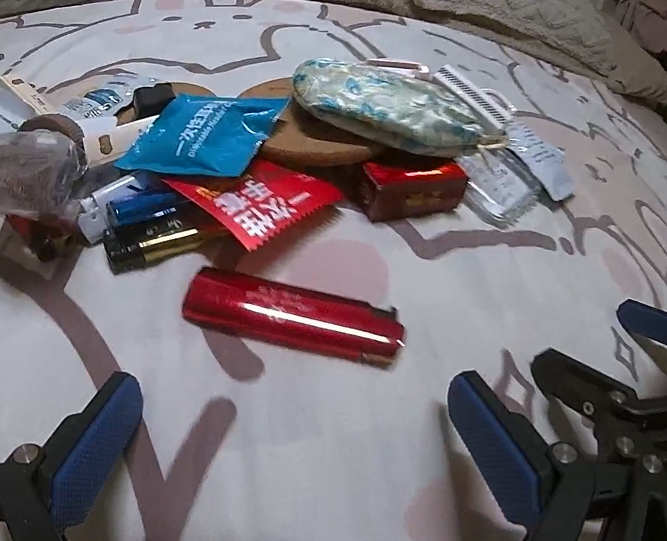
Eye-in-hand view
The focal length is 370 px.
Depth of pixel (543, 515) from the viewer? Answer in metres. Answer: 0.05m, roughly.
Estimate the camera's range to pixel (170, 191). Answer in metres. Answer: Approximately 0.14m.
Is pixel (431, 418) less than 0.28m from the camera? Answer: Yes
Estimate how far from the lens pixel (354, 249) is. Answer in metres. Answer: Somewhere near 0.16m.
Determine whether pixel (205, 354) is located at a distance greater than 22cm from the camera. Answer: No
